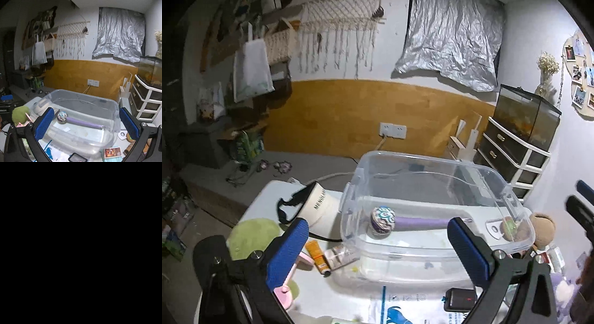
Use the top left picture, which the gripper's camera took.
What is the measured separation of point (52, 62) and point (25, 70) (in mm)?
770

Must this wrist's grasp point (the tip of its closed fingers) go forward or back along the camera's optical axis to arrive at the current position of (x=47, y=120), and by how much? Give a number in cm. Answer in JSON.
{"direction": "back", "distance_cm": 4.4}

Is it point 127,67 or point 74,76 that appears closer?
point 127,67

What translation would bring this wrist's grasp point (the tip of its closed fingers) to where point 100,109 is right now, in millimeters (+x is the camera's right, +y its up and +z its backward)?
(95, -119, -279)

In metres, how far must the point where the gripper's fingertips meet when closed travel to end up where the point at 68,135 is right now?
0.152

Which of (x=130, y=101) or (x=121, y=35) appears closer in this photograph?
(x=130, y=101)

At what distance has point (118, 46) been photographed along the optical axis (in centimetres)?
84.1

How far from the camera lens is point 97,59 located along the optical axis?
0.979 m

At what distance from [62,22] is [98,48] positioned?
79.7cm

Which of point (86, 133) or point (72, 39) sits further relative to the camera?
point (72, 39)

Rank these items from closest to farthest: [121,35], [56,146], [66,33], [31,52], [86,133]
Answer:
[56,146] → [86,133] → [121,35] → [66,33] → [31,52]

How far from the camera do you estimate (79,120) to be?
459mm

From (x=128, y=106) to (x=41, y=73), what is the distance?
4.970 feet

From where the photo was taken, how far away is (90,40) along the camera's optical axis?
3.075ft

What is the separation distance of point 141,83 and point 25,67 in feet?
6.380

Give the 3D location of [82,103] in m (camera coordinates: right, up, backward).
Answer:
(0.010, -0.129, -0.437)

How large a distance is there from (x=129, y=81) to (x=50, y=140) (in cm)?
87.2

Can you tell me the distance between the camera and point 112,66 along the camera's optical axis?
0.919 m

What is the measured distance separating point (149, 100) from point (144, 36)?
894 mm

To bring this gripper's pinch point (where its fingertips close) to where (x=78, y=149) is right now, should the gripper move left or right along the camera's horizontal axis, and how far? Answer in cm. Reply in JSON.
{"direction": "left", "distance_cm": 3.6}

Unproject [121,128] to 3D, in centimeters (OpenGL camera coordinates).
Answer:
(26.4, -31.3, -38.5)

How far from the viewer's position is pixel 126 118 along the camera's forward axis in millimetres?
75

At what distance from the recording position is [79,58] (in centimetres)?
107.6

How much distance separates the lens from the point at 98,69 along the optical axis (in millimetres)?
1005

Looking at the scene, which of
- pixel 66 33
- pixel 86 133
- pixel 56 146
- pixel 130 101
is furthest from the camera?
pixel 66 33

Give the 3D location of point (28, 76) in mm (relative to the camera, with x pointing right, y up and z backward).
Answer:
(-1097, 115, -1318)

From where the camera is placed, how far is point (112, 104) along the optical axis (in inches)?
13.96
